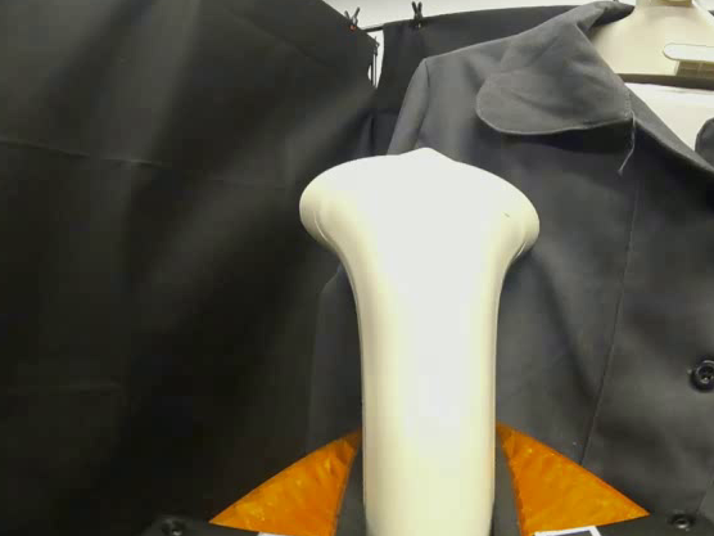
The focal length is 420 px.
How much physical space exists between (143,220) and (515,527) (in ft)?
2.203

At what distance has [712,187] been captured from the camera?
0.485 ft

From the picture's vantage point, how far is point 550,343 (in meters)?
0.191

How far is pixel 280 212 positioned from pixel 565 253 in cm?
75.4

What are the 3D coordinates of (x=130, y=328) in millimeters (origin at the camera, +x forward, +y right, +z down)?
(580, -355, 106)

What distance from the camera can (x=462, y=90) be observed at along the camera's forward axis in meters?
0.262

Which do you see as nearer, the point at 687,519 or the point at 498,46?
the point at 687,519

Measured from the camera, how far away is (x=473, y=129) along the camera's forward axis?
0.243m

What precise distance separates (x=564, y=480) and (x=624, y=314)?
11.5cm

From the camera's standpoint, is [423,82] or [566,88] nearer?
[566,88]

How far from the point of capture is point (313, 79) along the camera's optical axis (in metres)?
1.006

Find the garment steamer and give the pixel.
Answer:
(425, 384)

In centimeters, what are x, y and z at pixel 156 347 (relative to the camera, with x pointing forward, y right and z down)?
(61.5, -32.9, 14.5)

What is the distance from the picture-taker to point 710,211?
15.0 centimetres

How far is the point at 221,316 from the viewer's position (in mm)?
731

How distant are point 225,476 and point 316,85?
1059 mm

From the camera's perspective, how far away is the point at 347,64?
1.144 metres

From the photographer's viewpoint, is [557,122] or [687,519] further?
[557,122]
